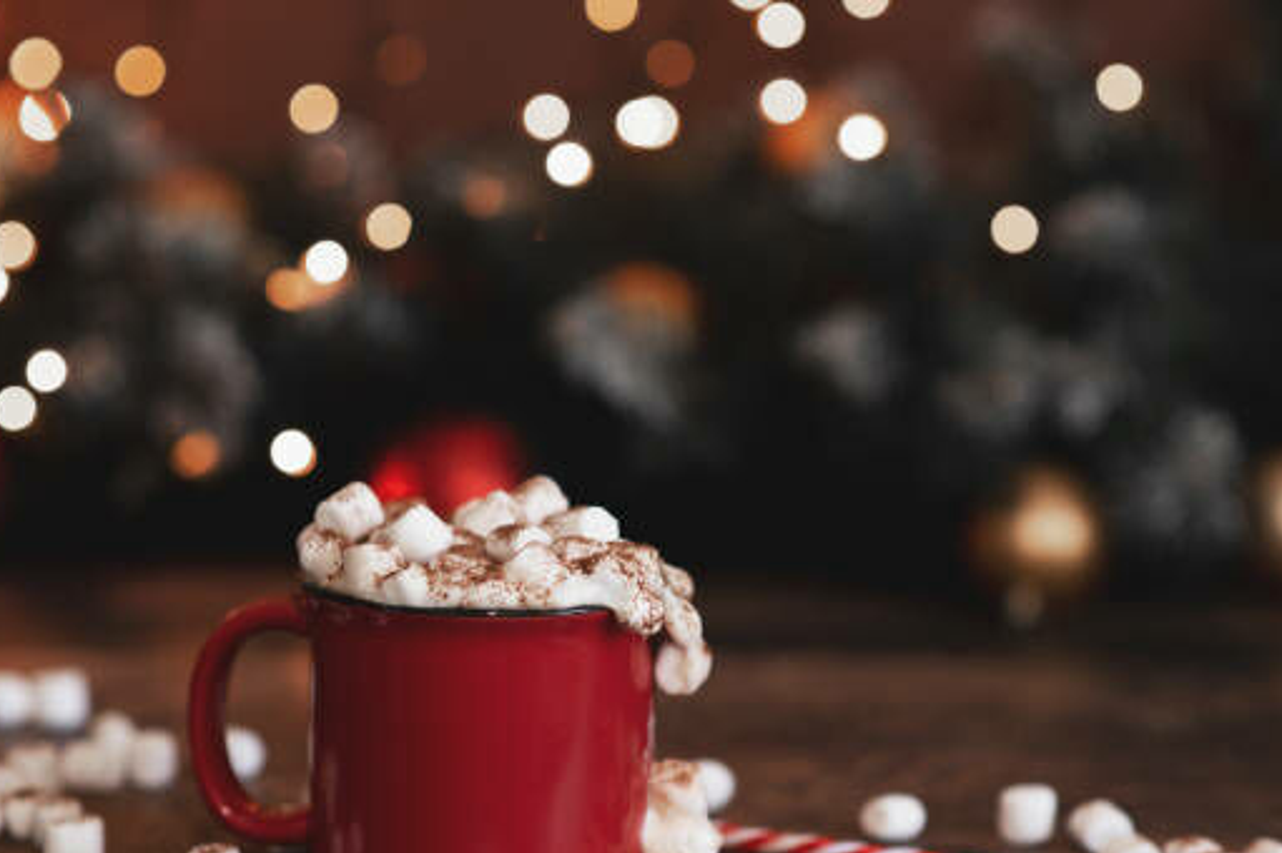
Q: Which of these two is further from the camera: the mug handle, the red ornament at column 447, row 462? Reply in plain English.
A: I'd go with the red ornament.
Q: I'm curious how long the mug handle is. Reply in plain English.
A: I'd guess 5.7 cm.
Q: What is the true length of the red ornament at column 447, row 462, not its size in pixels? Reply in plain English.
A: It's 6.4 cm long.
